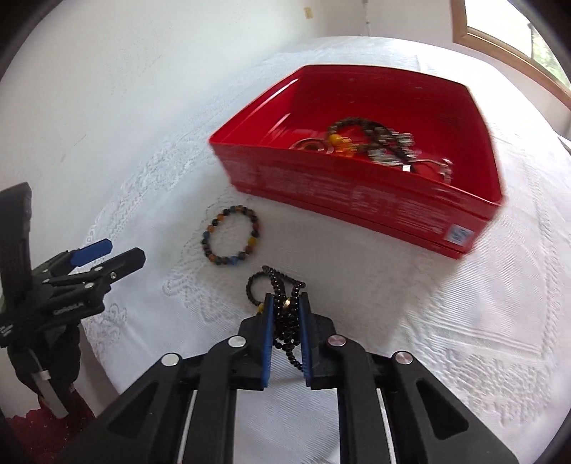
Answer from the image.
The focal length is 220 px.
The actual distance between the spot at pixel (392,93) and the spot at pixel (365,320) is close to thirty centimetres.
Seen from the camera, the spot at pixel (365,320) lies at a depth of thirteen centimetres.
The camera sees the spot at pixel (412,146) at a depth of twenty centimetres.
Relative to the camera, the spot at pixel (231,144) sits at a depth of sixteen centimetres.
